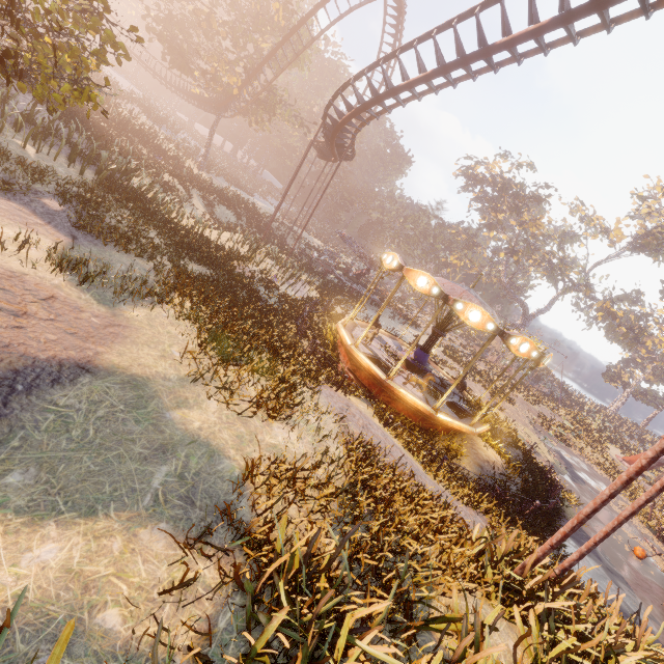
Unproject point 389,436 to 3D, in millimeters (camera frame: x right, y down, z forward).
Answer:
(1726, 3126, 9953)

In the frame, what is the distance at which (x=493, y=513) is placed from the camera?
9.76 metres

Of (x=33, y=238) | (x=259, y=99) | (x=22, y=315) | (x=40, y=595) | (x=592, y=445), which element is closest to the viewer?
(x=40, y=595)

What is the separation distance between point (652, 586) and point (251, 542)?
62.6ft

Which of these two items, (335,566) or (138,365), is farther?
(138,365)

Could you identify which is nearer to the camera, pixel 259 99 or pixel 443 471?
pixel 443 471

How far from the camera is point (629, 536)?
57.0ft

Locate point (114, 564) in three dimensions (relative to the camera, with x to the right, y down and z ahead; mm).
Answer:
(-2120, 2272, 3238)

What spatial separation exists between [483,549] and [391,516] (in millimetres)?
2473

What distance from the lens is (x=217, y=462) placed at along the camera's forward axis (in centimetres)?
493

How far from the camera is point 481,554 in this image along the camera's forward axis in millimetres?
6324

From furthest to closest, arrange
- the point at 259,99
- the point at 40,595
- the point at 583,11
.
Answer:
1. the point at 259,99
2. the point at 583,11
3. the point at 40,595

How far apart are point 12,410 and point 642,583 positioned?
21.1 metres

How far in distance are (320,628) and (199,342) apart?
5641mm

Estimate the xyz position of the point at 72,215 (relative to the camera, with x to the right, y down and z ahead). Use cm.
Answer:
(-731, -328, 934)

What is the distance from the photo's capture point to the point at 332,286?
93.2ft

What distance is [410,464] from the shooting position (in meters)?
8.72

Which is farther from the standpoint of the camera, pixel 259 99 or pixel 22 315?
pixel 259 99

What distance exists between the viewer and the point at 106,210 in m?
11.0

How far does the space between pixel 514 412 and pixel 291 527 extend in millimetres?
25891

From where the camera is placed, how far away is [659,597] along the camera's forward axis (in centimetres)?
1326

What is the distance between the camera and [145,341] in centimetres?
640

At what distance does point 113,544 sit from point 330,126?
22240 mm
